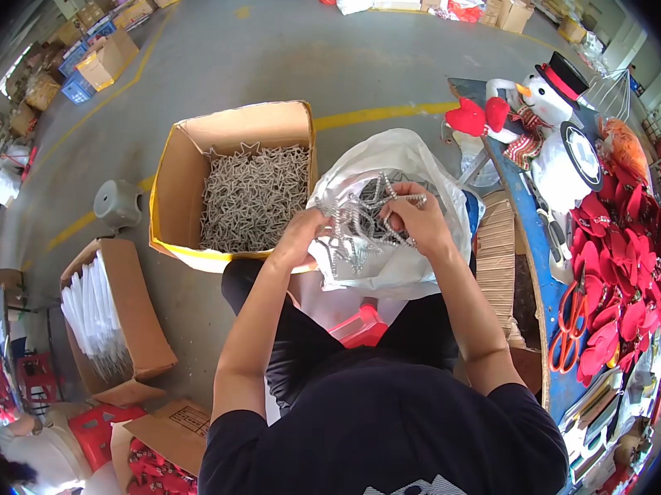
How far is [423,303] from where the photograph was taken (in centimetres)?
60.0

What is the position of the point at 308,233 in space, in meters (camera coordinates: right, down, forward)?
(-0.032, -0.021, 0.380)

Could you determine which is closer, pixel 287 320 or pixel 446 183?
pixel 446 183

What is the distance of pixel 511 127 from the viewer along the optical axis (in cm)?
45.7

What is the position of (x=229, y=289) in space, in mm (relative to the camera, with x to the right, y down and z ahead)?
(-256, 107, 606)

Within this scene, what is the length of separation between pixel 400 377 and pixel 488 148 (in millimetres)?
483

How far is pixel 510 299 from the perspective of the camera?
60.4cm

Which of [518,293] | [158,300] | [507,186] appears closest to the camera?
[507,186]

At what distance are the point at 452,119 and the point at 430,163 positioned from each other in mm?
120

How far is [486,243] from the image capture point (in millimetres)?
739

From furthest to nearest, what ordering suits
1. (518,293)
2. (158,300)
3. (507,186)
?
1. (158,300)
2. (518,293)
3. (507,186)

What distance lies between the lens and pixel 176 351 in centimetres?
96.0

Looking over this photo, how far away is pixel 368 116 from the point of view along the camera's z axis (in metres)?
1.135

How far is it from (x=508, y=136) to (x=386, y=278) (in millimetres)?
432

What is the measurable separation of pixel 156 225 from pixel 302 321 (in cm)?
54.5

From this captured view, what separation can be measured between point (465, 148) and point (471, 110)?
0.822 m

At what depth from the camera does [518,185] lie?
0.418 meters

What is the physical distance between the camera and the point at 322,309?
1.051 m

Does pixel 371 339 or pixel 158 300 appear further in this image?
pixel 158 300

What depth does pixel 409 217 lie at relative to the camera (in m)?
0.349

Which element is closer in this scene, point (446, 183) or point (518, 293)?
point (446, 183)

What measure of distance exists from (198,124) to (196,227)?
41.8 cm

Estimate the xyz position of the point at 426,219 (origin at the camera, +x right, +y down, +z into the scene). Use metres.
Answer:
(0.131, -0.039, 0.331)
